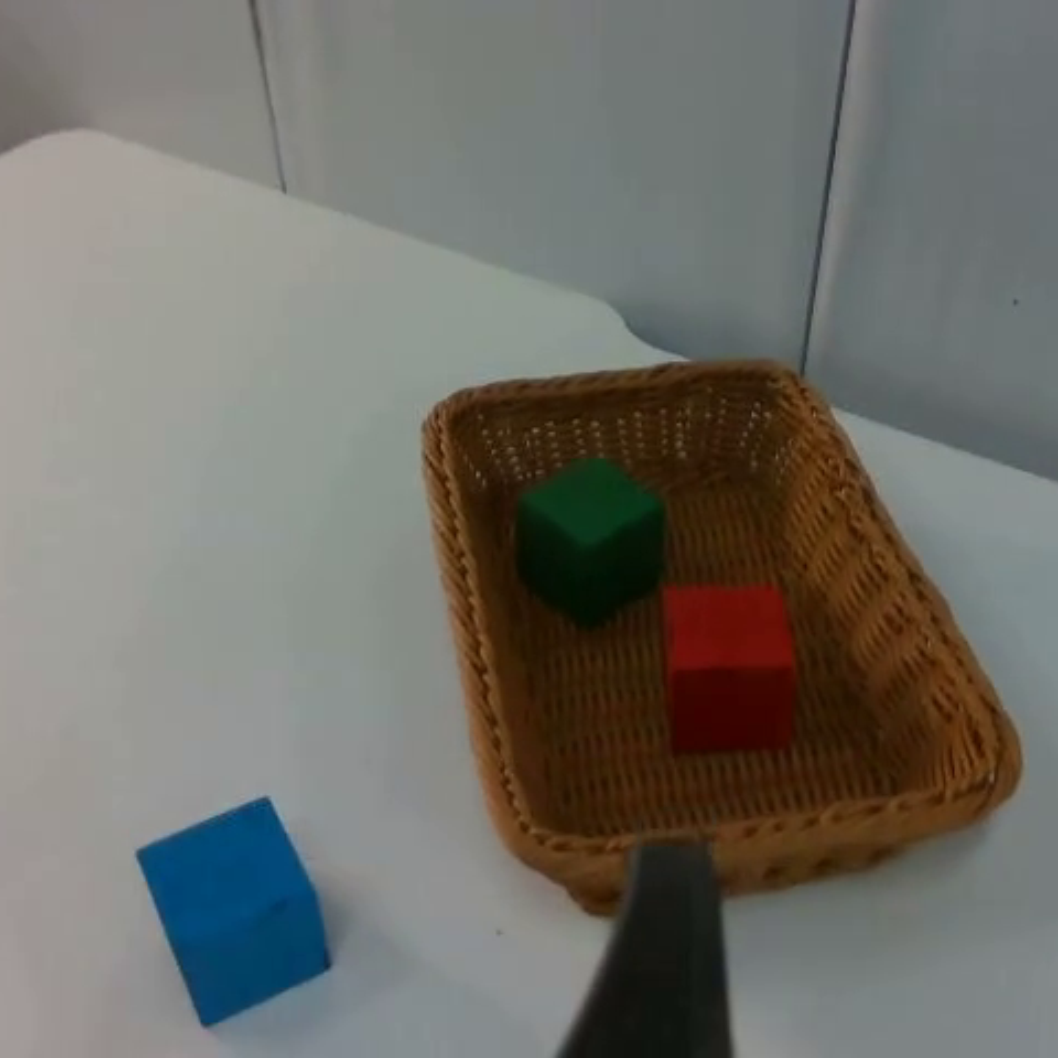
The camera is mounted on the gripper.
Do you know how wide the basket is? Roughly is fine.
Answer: 20 cm.
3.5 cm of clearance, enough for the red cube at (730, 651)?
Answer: No.
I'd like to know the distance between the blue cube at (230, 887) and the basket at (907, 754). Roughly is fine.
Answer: 26 cm.
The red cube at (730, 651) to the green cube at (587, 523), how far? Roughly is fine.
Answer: 10 cm.
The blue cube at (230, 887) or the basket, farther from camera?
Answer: The basket.
